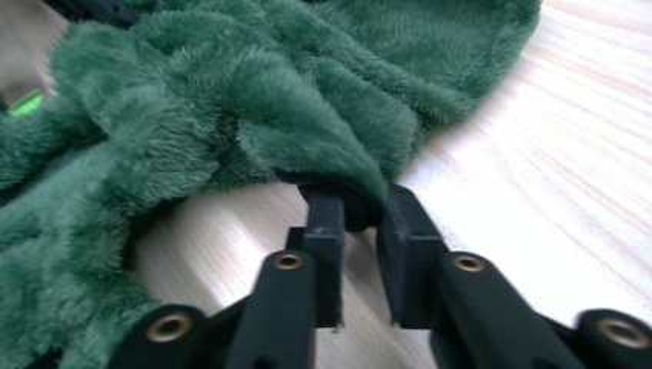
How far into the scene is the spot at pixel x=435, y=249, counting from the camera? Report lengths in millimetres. 70
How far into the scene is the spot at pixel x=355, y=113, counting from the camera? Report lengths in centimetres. 10.7
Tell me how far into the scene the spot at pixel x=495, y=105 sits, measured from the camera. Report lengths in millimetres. 136
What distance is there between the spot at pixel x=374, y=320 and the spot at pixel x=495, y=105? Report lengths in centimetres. 9.8
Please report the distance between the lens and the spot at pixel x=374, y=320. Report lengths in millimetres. 110
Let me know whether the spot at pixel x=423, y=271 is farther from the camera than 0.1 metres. No.
